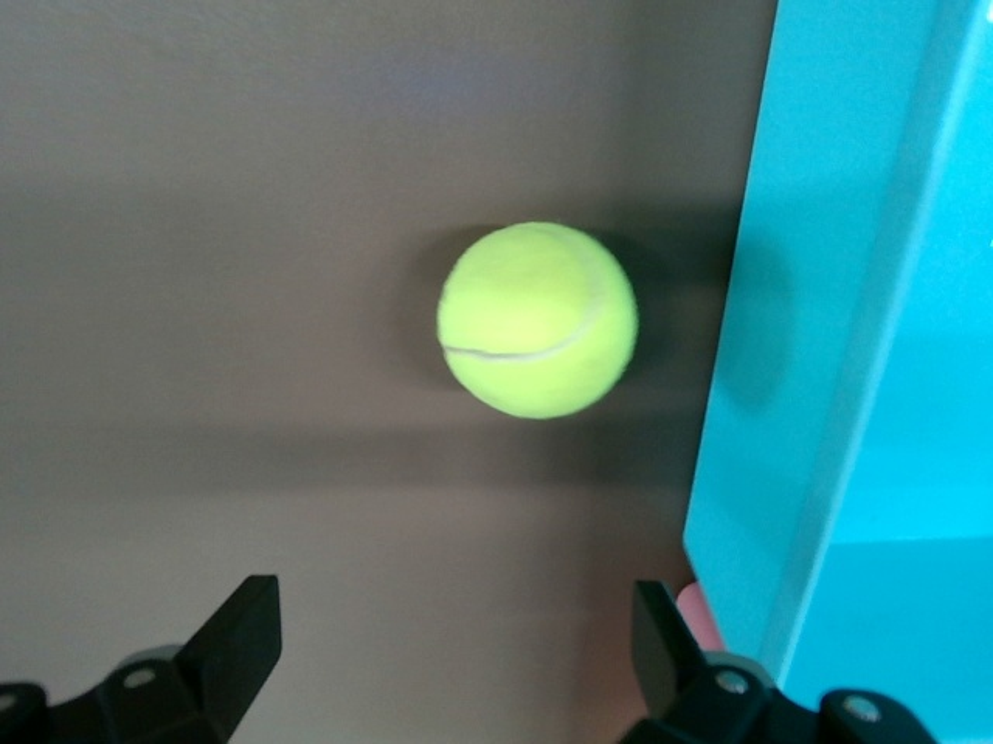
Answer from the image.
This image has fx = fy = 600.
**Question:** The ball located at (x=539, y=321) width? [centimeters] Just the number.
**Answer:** 6.5

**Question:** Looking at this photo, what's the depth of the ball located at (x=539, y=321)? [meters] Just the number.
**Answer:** 0.181

